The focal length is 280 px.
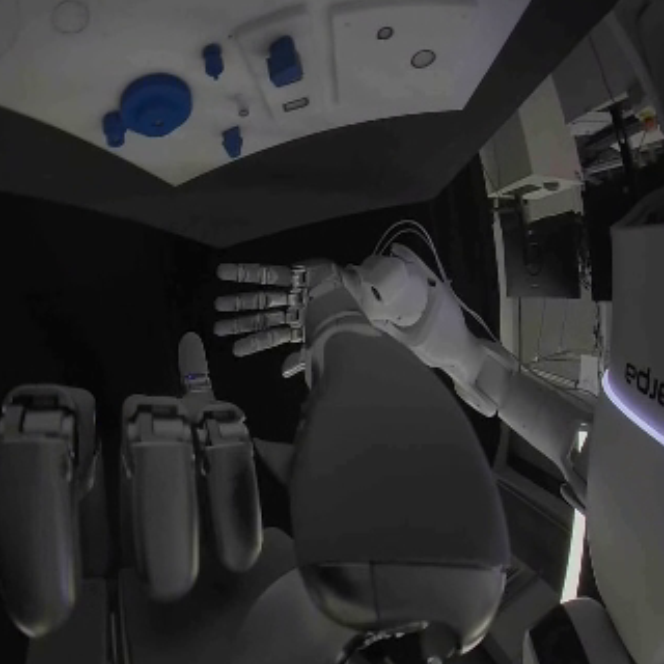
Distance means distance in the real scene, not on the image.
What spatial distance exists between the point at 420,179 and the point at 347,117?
298 mm

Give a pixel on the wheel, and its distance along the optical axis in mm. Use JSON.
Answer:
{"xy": [152, 104], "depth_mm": 164}

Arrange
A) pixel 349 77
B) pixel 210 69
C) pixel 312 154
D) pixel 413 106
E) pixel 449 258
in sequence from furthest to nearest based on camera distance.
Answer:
pixel 449 258
pixel 312 154
pixel 413 106
pixel 349 77
pixel 210 69

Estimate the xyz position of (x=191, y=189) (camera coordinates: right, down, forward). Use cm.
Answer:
(-19.6, -17.5, 35.8)

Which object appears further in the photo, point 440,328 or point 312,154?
point 440,328

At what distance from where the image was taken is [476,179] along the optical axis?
1.315 meters

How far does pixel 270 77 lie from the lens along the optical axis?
16.7 cm

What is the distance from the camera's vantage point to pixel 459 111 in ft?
1.021

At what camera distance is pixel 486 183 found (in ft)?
4.374

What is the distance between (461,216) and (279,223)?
1.073m

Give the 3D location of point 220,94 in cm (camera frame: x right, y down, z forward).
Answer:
(-8.7, -17.4, 20.5)

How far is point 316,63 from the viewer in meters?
0.199

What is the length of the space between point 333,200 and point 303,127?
283mm

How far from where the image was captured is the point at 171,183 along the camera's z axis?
12.28 inches

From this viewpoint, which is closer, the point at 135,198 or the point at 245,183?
the point at 135,198

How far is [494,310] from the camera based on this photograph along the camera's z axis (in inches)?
52.28

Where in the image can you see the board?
(19,104)

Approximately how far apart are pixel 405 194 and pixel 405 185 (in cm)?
5.6

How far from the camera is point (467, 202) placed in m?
1.324
